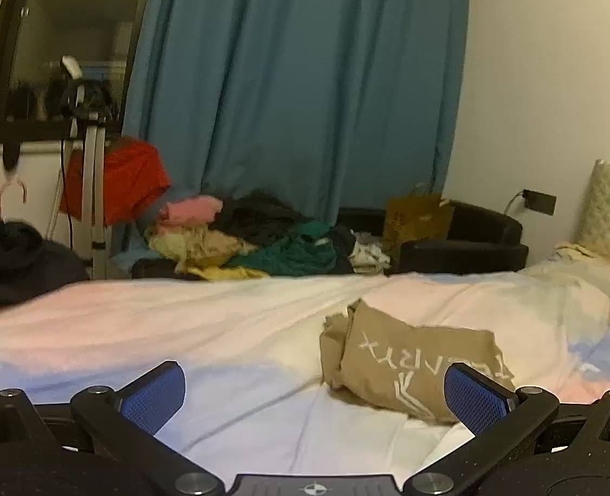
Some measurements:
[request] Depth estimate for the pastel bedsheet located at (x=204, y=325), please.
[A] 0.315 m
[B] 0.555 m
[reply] [B]
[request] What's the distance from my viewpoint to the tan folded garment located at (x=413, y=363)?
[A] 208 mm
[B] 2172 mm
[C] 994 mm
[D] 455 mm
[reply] [D]
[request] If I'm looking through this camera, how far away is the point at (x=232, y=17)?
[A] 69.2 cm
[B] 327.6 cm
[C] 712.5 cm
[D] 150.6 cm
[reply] [D]
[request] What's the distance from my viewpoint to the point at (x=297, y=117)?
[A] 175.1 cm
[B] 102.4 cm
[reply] [A]
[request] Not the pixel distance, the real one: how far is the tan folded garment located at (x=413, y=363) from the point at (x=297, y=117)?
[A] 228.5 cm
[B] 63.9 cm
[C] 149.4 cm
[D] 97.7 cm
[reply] [C]
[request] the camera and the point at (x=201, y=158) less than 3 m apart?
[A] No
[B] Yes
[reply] [B]
